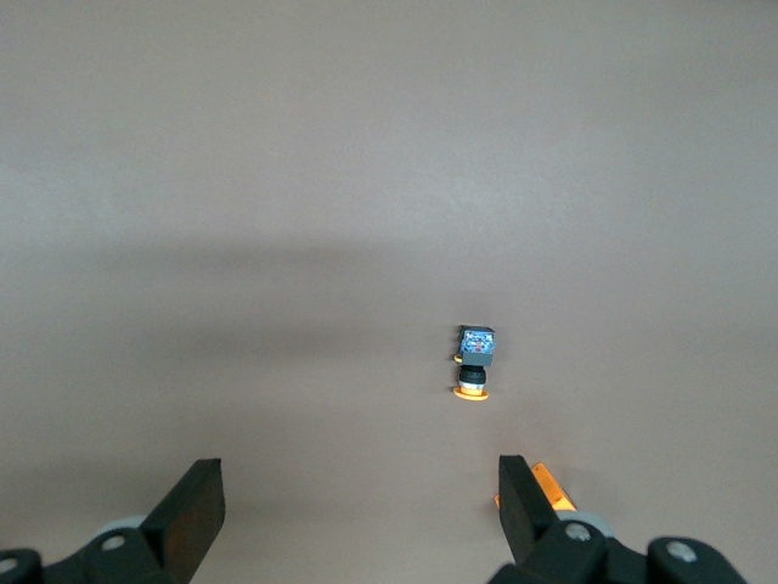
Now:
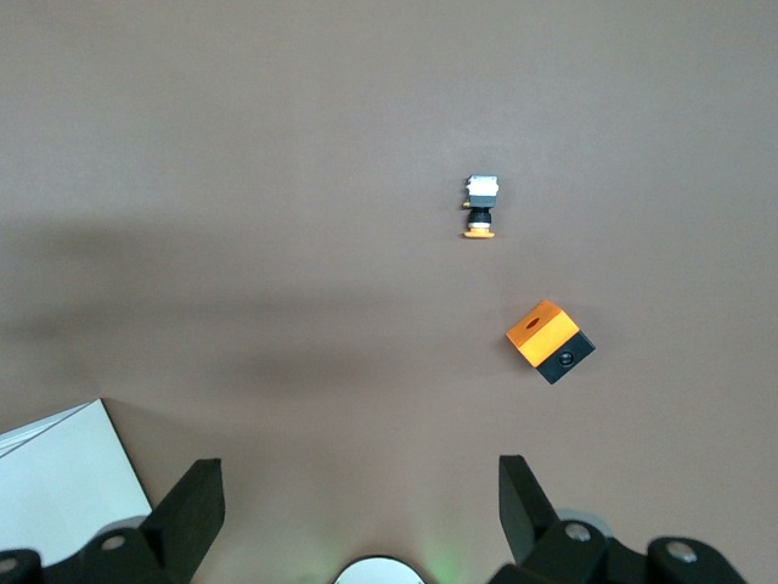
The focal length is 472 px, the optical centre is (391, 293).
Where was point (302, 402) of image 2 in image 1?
[252, 561]
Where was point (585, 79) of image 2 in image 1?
[600, 227]
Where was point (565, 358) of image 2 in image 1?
hidden
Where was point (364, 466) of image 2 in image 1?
out of view
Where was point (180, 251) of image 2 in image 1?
[116, 385]
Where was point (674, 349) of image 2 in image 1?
[676, 523]
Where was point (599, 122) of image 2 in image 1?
[613, 275]
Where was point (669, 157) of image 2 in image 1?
[685, 318]
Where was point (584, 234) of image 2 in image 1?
[586, 395]
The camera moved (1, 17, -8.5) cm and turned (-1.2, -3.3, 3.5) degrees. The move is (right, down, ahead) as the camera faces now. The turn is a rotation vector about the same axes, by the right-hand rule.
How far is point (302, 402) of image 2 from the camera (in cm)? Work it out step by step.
Match in image 1: (252, 561)
Lens distortion: small
Corrected for the turn = (252, 561) rotated by (1.2, 3.3, -3.5) degrees = (298, 551)
Parallax in y = 551 - 402 = 149 px
Pixels from centre = 551 - 293 = 258 px
Depth = (focal length * move down - pixels from centre * move ahead) / parallax = (472 * 17 - 258 * (-8.5)) / 149 = (8024 - (-2193)) / 149 = 10217 / 149 = 68.6 cm
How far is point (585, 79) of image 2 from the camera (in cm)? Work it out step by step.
Match in image 1: (600, 227)
Lens distortion: small
Corrected for the turn = (600, 227) rotated by (1.2, 3.3, -3.5) degrees = (629, 201)
Parallax in y = 201 - 79 = 122 px
Pixels from centre = 201 - 293 = -92 px
Depth = (focal length * move down - pixels from centre * move ahead) / parallax = (472 * 17 - (-92) * (-8.5)) / 122 = (8024 - 782) / 122 = 7242 / 122 = 59.4 cm
